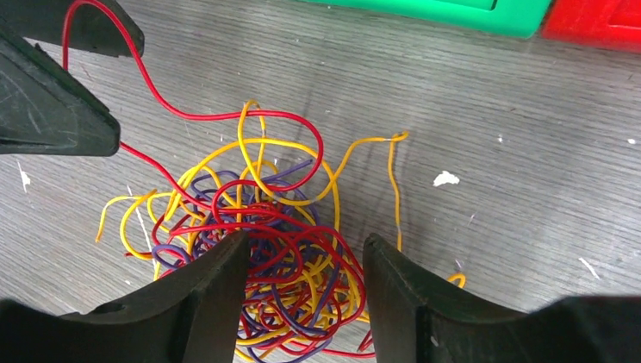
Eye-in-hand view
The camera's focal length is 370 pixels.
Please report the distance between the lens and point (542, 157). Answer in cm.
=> 15.3cm.
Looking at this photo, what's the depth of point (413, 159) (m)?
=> 0.170m.
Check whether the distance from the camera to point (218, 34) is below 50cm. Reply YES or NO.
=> YES.
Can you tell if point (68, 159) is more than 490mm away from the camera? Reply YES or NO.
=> NO.
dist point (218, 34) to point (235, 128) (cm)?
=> 5.1cm.
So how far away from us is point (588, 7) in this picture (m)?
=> 0.115m.
